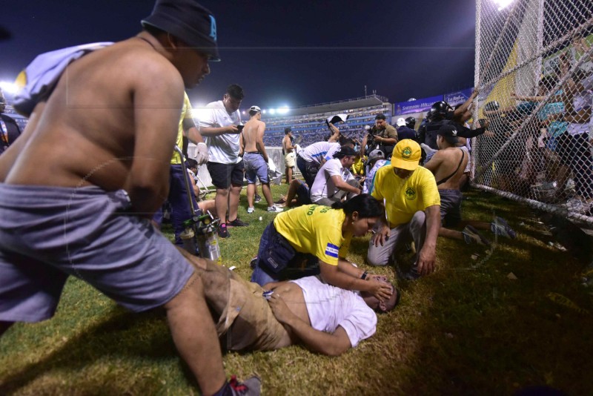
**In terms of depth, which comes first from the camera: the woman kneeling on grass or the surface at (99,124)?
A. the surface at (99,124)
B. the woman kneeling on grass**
A

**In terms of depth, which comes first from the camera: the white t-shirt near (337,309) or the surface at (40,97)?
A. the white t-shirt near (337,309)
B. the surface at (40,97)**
B

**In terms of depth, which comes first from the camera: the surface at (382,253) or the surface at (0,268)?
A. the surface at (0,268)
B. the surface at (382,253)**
A

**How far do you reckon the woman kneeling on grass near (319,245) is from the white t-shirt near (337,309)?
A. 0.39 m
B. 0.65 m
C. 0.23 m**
A

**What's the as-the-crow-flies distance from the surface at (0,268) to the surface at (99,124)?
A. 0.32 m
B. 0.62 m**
B

